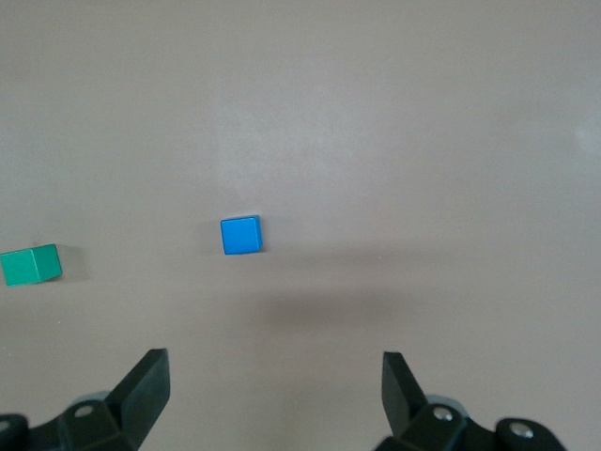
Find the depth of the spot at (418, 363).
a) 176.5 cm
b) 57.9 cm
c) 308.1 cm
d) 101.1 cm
b
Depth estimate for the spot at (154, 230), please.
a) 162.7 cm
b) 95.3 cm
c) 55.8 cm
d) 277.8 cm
c
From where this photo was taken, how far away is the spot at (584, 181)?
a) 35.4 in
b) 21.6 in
b
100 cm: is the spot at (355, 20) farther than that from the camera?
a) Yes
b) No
b
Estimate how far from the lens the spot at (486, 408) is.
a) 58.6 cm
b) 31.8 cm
a
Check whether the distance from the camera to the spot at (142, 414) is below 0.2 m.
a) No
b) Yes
b
